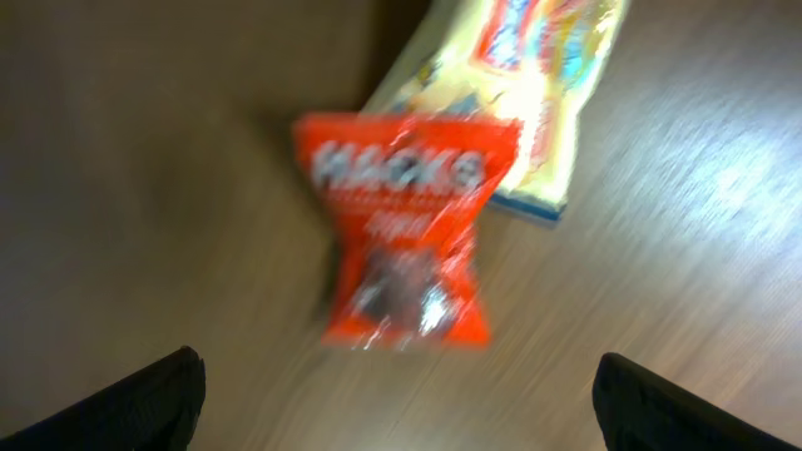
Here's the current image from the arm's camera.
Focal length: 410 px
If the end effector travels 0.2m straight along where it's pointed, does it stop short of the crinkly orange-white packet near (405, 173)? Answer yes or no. No
